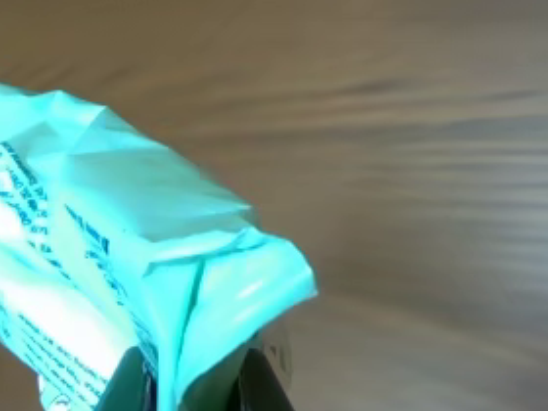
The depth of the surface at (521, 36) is 0.34 m.
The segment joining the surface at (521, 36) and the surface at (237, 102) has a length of 0.16 m.
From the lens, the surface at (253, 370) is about 0.09 m away.
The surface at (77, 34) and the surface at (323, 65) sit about 0.20 m from each other.
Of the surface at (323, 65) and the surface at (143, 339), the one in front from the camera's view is the surface at (143, 339).
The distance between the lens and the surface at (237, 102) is 0.40 m.
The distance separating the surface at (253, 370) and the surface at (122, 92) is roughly 0.38 m.
